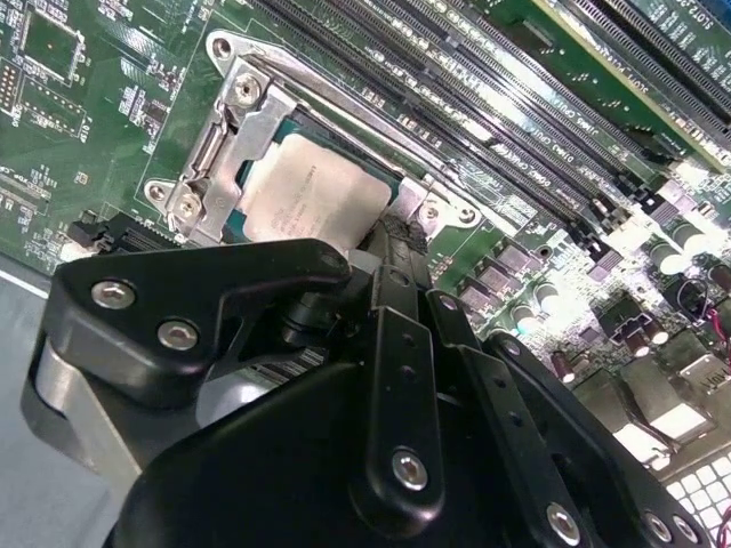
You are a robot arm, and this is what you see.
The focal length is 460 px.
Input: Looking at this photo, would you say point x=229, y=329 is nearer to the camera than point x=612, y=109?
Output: Yes
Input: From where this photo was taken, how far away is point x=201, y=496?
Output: 5.3 cm
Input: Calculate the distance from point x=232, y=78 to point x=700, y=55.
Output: 13.4 cm
